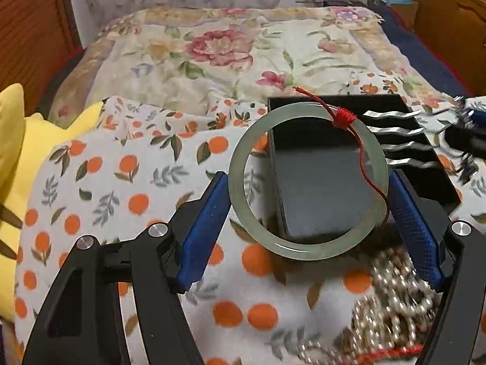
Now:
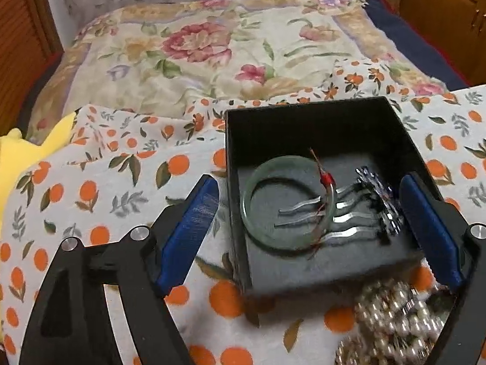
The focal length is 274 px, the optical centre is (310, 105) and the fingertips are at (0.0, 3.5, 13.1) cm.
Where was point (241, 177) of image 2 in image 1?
[273, 158]
